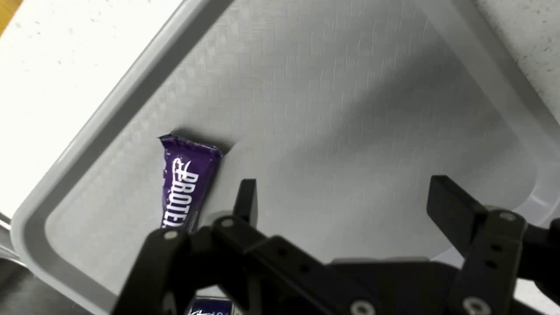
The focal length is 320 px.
How far into the scene is the point at column 42, row 249, counting from the camera?
302 millimeters.
Of the point at column 479, row 233 and the point at column 338, row 152, which has the smaller depth?
The point at column 479, row 233.
Give me the depth of the point at column 112, row 293.
327 millimeters.
How much further away from here is the point at column 83, row 37 than the point at column 258, row 247?
137 millimeters.
need distance the point at column 112, row 293 to the point at column 479, row 233
349 millimeters.
Checking: how far is the point at column 402, row 129 from my camera right now?
240 millimeters.
What's the spatial distance between the point at column 258, row 247 and the point at column 402, row 129?
182 millimeters.
Distance, the point at column 42, row 249 to the point at column 83, row 37?
206 millimeters.
